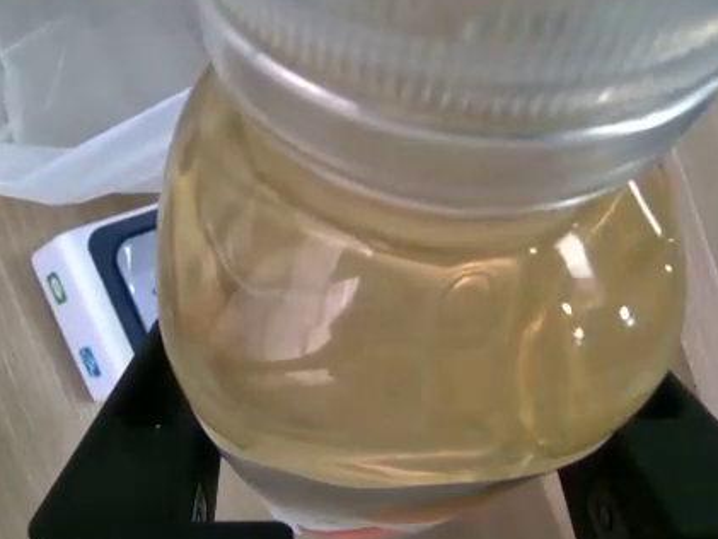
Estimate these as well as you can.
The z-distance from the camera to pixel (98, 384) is 29.7 cm.
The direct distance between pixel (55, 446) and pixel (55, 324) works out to 6.6 cm.
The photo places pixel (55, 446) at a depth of 28.8 cm.
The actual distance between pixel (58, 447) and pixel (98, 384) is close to 3.9 cm.
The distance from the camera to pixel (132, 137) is 28.0 cm.
